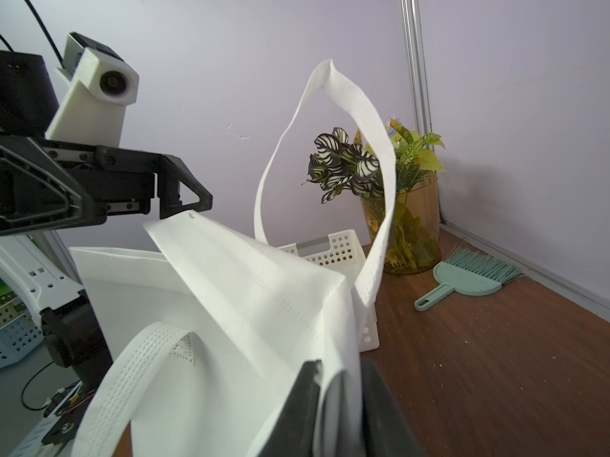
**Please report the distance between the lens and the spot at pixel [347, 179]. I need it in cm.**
approximately 44.0 centimetres

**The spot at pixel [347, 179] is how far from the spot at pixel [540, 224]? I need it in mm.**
approximately 330 millimetres

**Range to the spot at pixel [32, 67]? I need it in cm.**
approximately 25.1 centimetres

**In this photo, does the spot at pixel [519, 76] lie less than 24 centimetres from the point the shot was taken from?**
no

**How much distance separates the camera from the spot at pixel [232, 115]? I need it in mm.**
approximately 646 millimetres

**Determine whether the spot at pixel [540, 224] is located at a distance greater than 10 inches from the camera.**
yes

